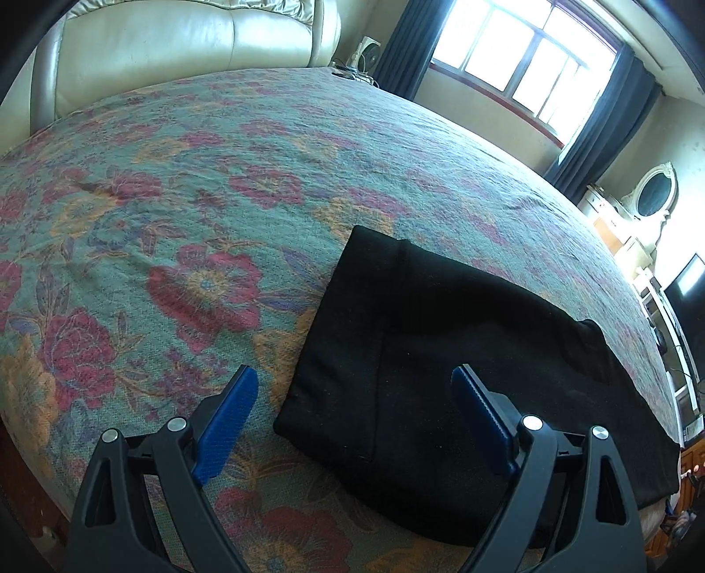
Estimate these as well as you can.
<question>Point to the floral bedspread.</question>
<answer>x=211, y=185</answer>
<question>What's the distance to pixel x=562, y=142 from the camera position? [inches]</question>
<answer>Roughly 82.6 inches</answer>
